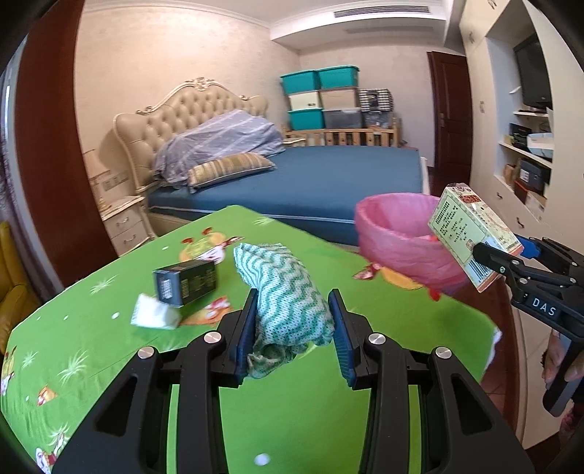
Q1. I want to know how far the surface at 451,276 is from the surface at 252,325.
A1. 31.4 cm

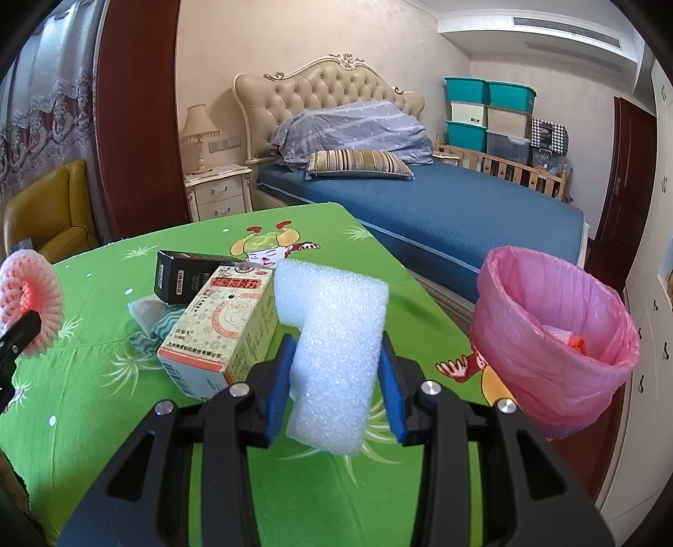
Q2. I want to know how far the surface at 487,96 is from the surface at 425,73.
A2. 82.3 cm

